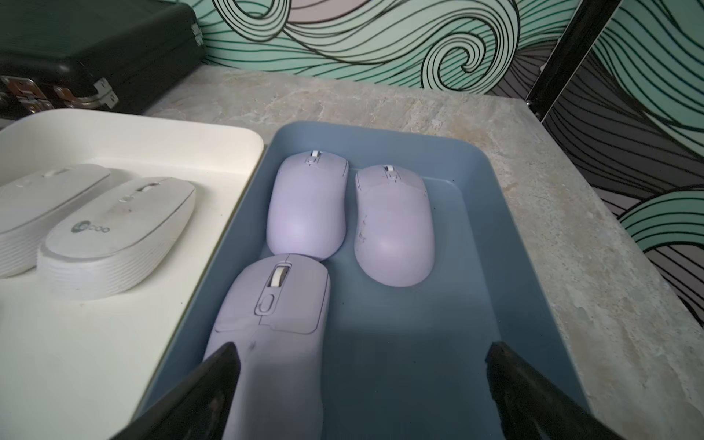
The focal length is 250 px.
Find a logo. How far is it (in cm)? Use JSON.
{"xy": [88, 226], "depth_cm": 14.5}
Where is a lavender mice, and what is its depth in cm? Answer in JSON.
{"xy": [309, 205], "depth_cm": 17.8}
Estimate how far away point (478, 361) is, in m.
0.16
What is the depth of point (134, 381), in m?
0.13
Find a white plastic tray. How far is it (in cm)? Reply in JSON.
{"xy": [95, 342], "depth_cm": 13.9}
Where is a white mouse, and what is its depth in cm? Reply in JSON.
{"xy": [114, 235], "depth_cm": 14.5}
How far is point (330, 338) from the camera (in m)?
0.15
